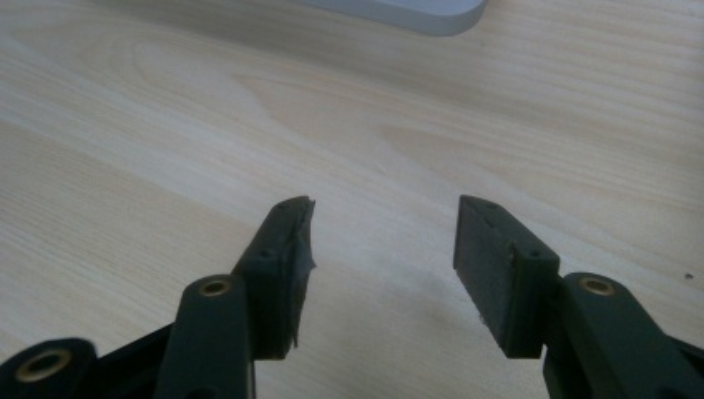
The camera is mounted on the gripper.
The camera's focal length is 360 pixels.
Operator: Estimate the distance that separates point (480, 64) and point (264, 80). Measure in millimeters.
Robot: Approximately 110 millimeters.
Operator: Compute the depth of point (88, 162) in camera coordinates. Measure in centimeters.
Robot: Point (88, 162) sits about 18.0 centimeters away.
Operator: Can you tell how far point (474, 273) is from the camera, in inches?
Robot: Roughly 3.6 inches.
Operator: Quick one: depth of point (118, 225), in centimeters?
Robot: 16.5 centimeters, roughly.
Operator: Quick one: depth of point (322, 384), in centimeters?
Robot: Point (322, 384) sits about 13.2 centimeters away.
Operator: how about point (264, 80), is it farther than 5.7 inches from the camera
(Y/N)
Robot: Y
